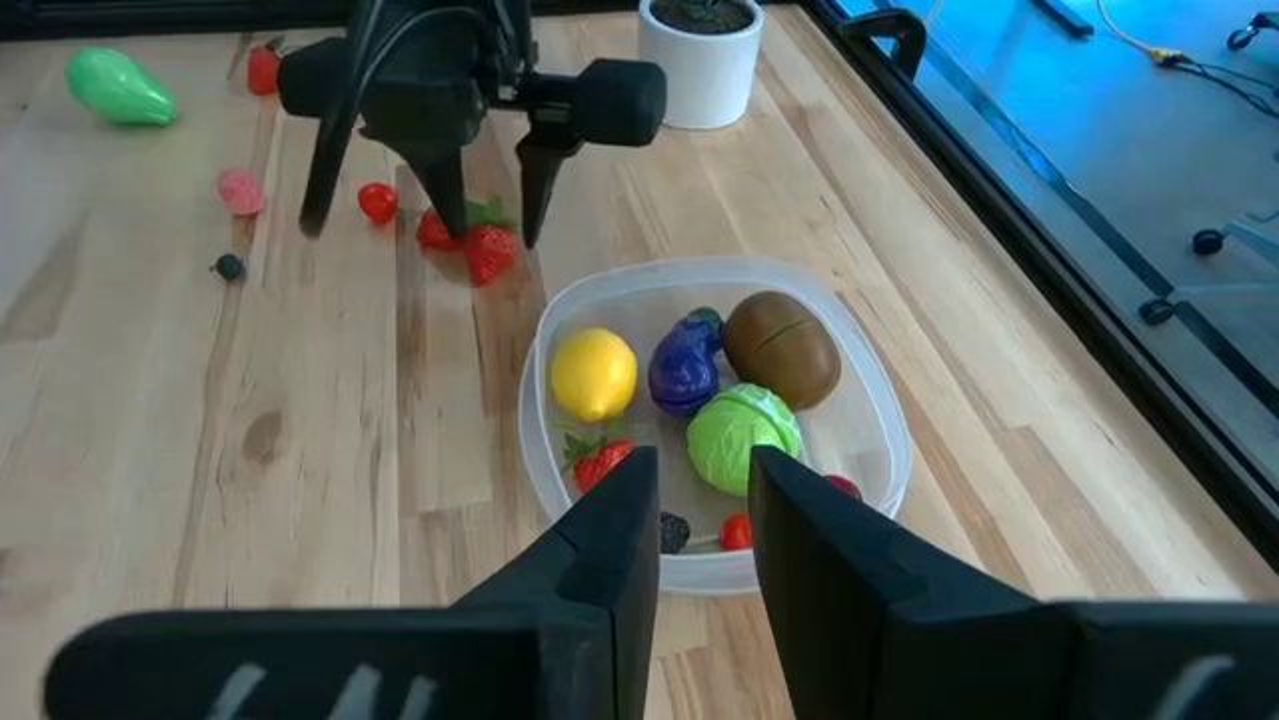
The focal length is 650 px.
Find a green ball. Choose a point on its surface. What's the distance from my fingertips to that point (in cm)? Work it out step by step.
Where the fingertips would meet: pixel (712, 475), depth: about 10.9 cm
Green ball: pixel (744, 421), depth: about 29.5 cm
Forward = object depth - fingertip depth = 29.5 - 10.9 = 18.6 cm
Right of the fingertips: about 3.3 cm
Down from the fingertips: about 0.7 cm
Straight-line distance = sqrt(forward^2 + right^2 + down^2) = sqrt(18.6^2 + 3.3^2 + 0.7^2) = 18.9 cm
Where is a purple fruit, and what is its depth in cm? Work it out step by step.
Pixel: (682, 369)
Edge pixels: (653, 358), (714, 364)
Span in the image = sqrt((714 - 653)^2 + (364 - 358)^2) = 61 px
Actual span: about 3.1 cm
Distance = focal length * actual span / span in the image = 650 * 3.1 / 61 = 33.0 cm
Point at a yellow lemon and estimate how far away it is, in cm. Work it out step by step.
Pixel: (592, 363)
Edge pixels: (593, 329), (593, 421)
Span in the image = 421 - 329 = 92 px
Actual span: about 4.6 cm
Distance = focal length * actual span / span in the image = 650 * 4.6 / 92 = 32.5 cm
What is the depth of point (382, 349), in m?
0.364
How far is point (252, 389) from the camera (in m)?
0.341
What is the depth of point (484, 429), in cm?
33.7
